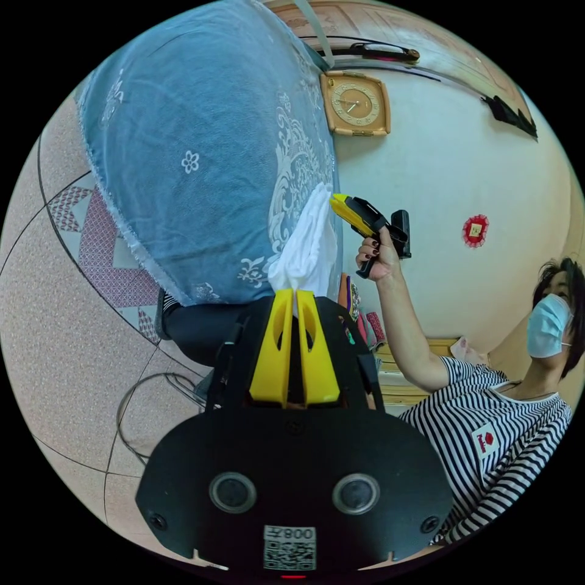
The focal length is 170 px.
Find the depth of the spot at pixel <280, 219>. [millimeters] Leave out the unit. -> 226
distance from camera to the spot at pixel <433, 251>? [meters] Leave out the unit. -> 1.156
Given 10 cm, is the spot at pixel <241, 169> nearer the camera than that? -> No.
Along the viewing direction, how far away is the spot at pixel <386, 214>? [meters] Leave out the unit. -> 1.081
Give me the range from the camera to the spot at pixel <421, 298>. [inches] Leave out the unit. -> 61.3
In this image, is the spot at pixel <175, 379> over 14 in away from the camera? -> Yes.
